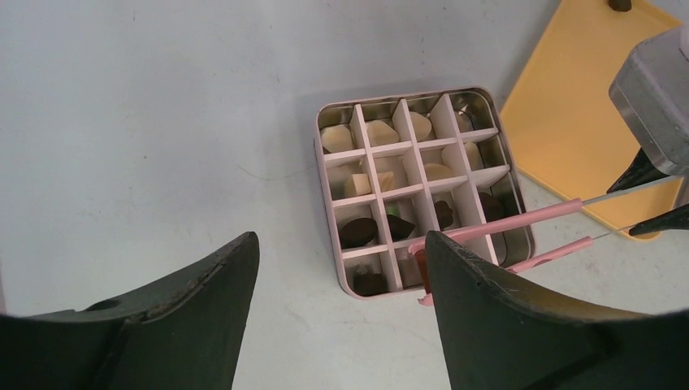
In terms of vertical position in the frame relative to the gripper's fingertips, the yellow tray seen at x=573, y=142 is further up.
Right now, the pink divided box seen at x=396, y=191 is 18.0cm from the gripper tips.
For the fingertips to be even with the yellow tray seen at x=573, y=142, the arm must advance 22.5cm.
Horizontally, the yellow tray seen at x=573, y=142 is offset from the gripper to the right.
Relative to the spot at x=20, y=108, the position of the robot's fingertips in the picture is lower.
